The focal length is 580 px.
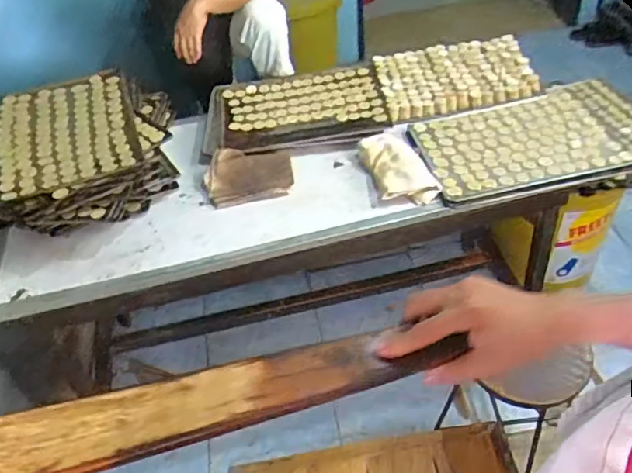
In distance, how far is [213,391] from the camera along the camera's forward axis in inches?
20.11

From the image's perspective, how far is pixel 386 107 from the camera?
160.4 centimetres

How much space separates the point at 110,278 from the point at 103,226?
0.178 meters

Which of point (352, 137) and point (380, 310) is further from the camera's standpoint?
point (380, 310)

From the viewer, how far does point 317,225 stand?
133.3 centimetres

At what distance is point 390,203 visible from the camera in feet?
4.407

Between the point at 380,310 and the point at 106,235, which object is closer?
the point at 106,235

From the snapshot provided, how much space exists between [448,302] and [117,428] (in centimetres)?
30.8

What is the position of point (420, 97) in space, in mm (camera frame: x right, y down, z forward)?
(294, -392, 1637)

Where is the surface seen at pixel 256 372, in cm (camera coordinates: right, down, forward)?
(-5.3, 12.3, 52.3)

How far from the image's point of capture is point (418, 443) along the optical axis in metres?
1.540

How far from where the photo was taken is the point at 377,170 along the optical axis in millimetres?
1424

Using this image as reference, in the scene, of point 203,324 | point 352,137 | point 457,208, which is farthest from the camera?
point 203,324

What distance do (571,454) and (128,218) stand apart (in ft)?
4.187

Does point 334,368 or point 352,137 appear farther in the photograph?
point 352,137

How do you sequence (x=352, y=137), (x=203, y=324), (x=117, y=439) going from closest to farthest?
(x=117, y=439) < (x=352, y=137) < (x=203, y=324)

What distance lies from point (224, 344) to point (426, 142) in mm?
970

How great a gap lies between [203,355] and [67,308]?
720 millimetres

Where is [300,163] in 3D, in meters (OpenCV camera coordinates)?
(-0.039, -0.186, 1.489)

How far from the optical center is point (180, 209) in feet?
4.711

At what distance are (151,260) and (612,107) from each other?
141.4 cm

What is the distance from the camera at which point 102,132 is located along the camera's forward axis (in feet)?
4.529

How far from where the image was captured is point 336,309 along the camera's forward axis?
76.39 inches
